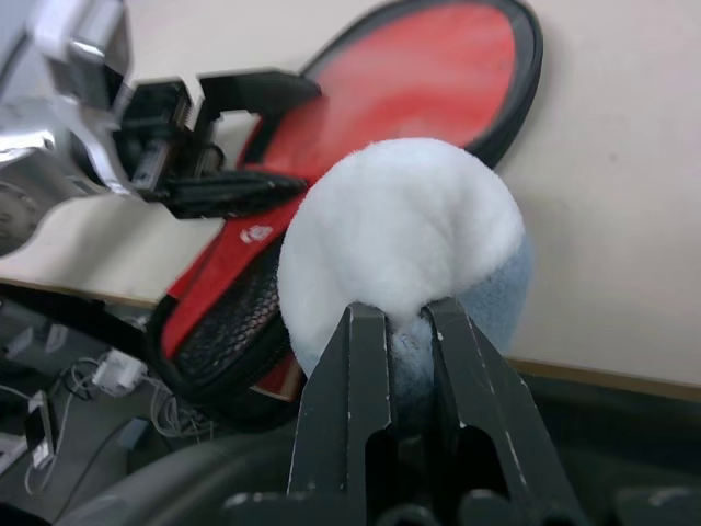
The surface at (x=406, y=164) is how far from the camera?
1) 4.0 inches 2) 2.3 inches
1
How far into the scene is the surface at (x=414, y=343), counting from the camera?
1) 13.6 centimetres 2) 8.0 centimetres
2
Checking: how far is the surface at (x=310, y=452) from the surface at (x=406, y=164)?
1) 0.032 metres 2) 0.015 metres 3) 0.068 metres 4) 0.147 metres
3
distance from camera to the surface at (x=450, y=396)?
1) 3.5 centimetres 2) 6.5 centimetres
2
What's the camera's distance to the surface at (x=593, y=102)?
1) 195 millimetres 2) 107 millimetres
1
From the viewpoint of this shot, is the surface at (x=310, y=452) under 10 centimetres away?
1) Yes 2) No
1
